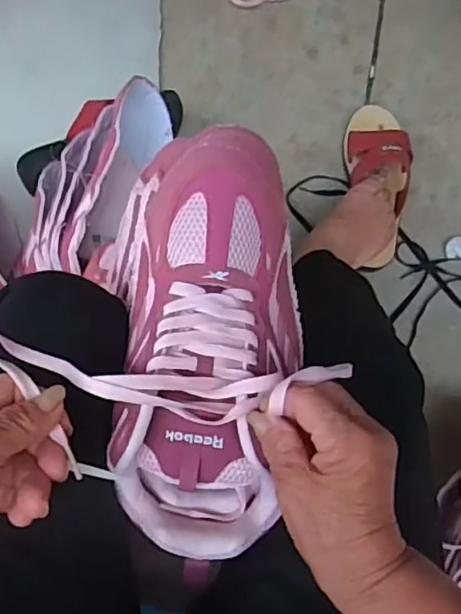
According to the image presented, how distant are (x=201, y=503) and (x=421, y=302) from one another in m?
0.534

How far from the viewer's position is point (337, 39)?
2.931 ft

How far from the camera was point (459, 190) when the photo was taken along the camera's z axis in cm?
86.5

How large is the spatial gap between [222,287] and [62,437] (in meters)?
0.131

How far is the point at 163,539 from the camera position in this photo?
35.2cm

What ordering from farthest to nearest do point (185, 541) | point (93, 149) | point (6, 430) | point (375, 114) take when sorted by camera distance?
1. point (375, 114)
2. point (93, 149)
3. point (185, 541)
4. point (6, 430)

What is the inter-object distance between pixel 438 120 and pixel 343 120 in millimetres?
133

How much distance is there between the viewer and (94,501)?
0.362 meters

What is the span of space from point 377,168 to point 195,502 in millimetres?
586

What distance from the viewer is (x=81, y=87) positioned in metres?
0.862

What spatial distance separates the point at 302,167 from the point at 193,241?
20.42 inches

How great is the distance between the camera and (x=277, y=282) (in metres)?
0.402

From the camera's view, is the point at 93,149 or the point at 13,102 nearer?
the point at 93,149

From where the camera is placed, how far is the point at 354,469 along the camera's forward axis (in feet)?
0.968

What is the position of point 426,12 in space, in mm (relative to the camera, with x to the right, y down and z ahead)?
(278, -417, 904)

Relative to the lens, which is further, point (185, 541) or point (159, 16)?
point (159, 16)

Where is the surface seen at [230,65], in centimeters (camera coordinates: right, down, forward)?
(-0.1, -33.8, 87.6)

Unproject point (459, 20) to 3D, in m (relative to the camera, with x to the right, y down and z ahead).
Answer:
(0.326, -0.407, 0.907)

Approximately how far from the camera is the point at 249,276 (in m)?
0.381

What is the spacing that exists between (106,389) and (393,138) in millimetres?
624

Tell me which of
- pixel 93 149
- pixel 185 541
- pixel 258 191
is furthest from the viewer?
pixel 93 149

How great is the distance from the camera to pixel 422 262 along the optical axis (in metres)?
0.834

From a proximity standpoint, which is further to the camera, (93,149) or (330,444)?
(93,149)
